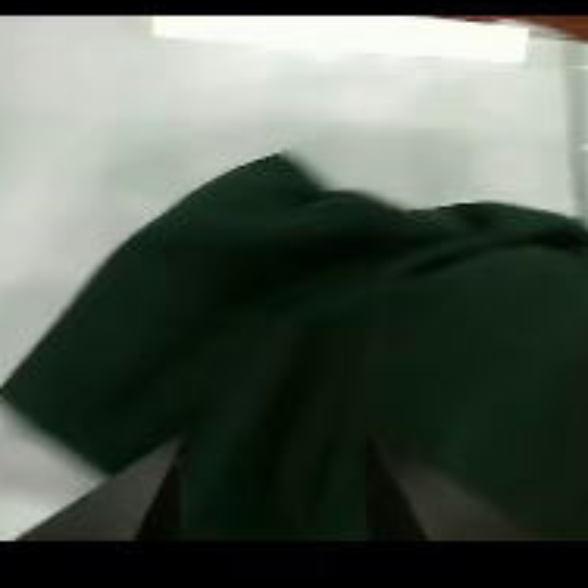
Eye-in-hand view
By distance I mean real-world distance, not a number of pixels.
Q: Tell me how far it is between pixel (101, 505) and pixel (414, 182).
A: Roughly 294mm.
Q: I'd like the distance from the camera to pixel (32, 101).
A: Roughly 345mm.
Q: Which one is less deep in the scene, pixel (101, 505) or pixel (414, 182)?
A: Pixel (101, 505).
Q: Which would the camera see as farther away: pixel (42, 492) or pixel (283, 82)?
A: Pixel (283, 82).
